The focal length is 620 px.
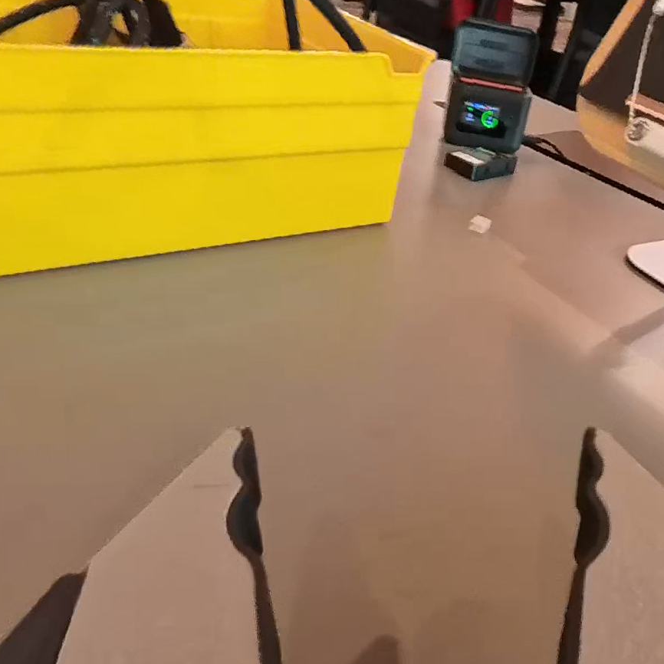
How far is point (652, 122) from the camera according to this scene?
36.3 cm

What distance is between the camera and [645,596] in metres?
0.074

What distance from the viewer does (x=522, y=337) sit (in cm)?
35.1

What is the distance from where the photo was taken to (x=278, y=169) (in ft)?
1.311

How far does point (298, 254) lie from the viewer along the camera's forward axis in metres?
0.414

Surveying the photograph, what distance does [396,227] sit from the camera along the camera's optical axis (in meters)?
0.463

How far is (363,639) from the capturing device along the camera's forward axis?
0.183 metres

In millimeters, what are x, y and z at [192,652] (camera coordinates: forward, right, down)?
(73, -17, 40)

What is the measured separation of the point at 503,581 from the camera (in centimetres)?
20.4

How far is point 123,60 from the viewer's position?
0.330 meters
